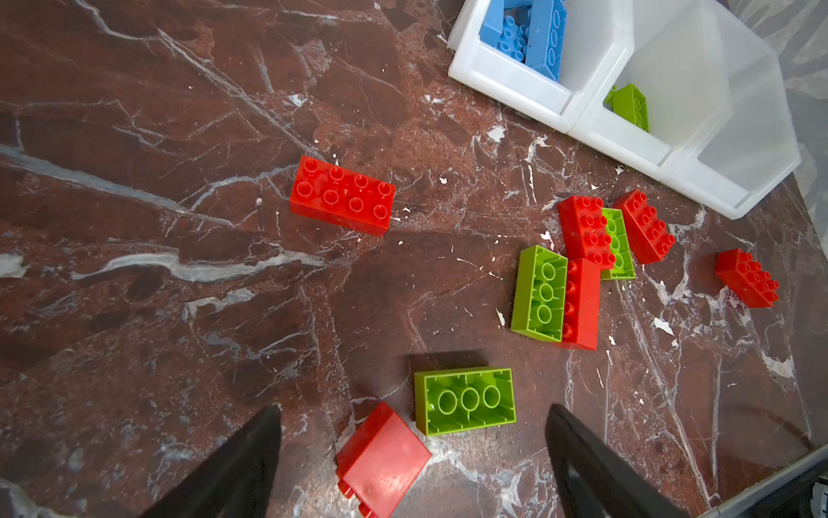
If tape were laid horizontally from the left edge of the picture, which would it reach only using more tape, the studs-up blue brick at (x=547, y=26) or the red lego at (x=337, y=197)? the studs-up blue brick
Moving your eyes upward from the bottom of the picture, which do you hit first: the lime green lego at (x=464, y=400) or the red lego at (x=337, y=197)? the lime green lego
If a laser pointer held at the lime green lego at (x=464, y=400) put its dot on the red lego at (x=337, y=197), in which direction across the image was it shining, left or right? left
Is it false that the studs-up blue brick at (x=547, y=26) sits left of the photo's centre? yes
